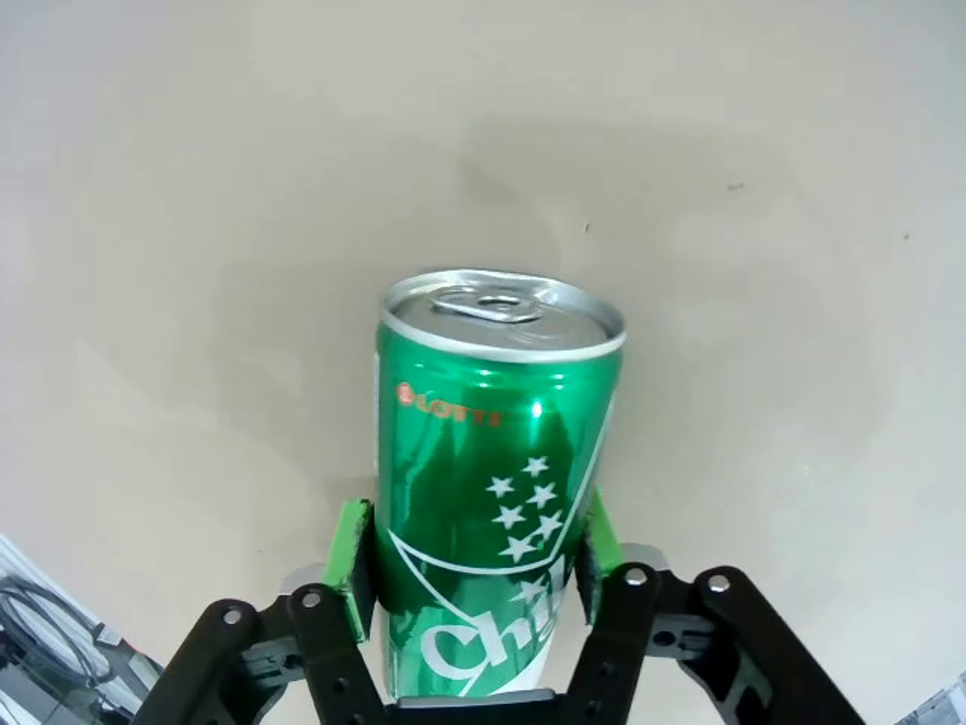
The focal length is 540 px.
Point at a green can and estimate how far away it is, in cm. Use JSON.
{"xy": [498, 370], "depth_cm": 9.0}
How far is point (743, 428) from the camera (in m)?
0.144
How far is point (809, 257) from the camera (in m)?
0.122
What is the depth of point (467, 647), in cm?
11.1
